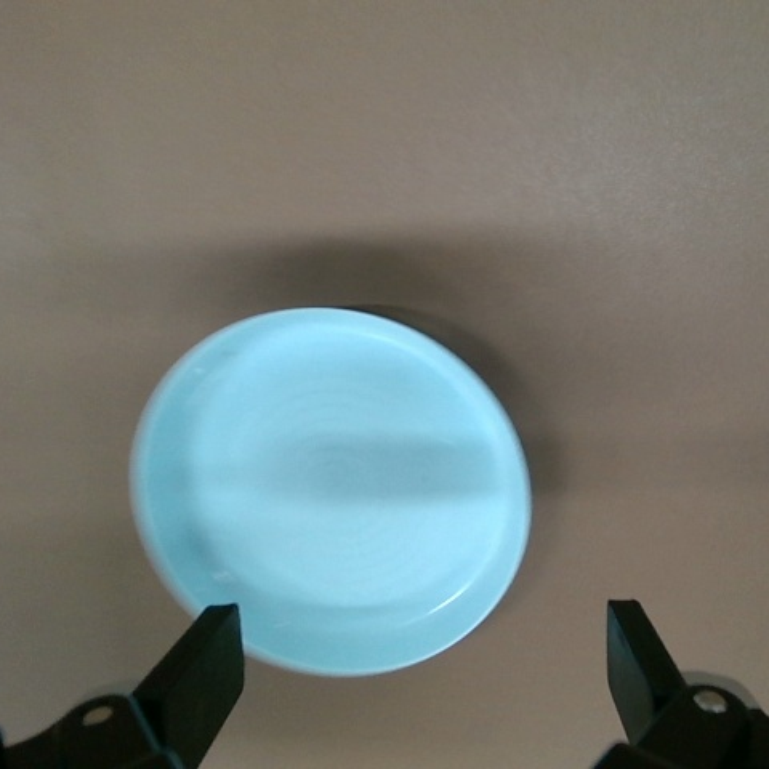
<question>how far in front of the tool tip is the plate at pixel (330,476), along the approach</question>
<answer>Approximately 12.8 centimetres.</answer>
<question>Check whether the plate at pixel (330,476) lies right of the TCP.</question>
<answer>No.</answer>
